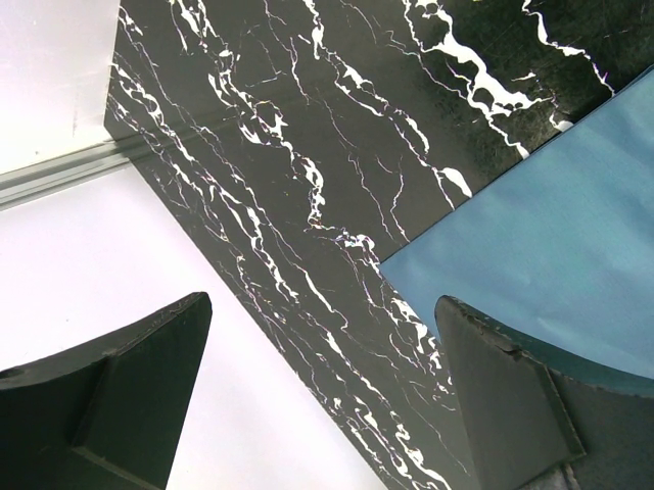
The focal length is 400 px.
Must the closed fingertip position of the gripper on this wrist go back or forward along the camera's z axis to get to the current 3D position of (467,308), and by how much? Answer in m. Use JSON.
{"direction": "back", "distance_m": 0.026}

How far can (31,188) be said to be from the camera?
0.49m

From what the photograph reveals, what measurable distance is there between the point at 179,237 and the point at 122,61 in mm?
239

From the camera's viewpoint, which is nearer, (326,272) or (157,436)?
(157,436)

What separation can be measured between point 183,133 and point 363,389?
34.3cm

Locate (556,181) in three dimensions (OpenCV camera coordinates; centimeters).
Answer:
(12.9, -3.8, 22.4)

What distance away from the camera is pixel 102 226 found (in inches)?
20.97

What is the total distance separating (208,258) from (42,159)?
24.4cm

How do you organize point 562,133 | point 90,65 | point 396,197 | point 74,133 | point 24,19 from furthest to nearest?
point 74,133, point 90,65, point 24,19, point 396,197, point 562,133

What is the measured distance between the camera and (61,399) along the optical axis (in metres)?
0.07

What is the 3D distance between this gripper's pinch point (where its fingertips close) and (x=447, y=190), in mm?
160

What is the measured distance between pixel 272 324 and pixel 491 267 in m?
0.30

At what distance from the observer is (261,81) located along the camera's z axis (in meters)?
0.33

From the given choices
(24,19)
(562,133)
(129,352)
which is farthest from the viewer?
(24,19)

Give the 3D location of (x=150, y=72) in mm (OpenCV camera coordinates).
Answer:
(-186, -185, 414)

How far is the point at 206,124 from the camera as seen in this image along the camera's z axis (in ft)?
1.30

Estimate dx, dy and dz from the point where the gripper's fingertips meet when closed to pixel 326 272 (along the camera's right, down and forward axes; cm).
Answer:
(0.0, 0.3, 24.0)

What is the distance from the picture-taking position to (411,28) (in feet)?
0.78

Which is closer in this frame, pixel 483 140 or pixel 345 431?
pixel 483 140

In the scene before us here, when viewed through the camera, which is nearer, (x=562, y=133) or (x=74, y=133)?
(x=562, y=133)

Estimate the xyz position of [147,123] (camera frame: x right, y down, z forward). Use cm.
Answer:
(-21.0, -14.7, 46.0)

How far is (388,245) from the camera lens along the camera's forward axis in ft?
1.07

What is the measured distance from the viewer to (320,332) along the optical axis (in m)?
0.44

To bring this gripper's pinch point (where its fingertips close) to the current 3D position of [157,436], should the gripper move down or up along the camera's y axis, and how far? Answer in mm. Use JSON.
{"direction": "down", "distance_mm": 30}

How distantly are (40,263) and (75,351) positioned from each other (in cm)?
48.5

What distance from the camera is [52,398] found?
6.4 cm

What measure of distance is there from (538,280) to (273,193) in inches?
9.41
